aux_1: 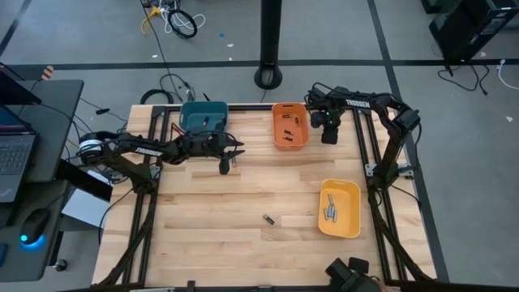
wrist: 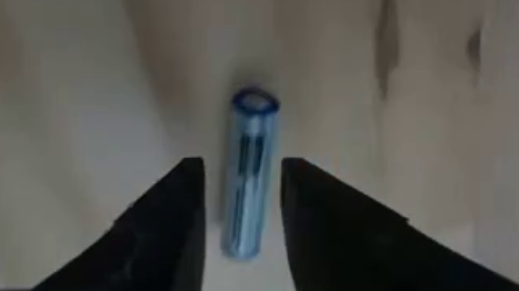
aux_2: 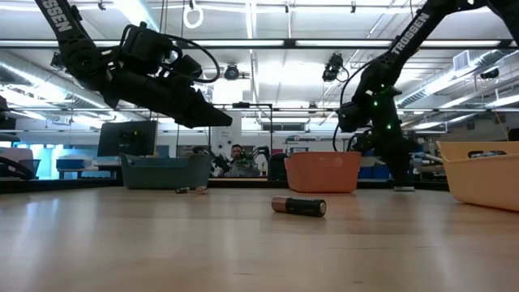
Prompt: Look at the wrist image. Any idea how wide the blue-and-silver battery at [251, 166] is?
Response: That'd be about 1.0 centimetres.

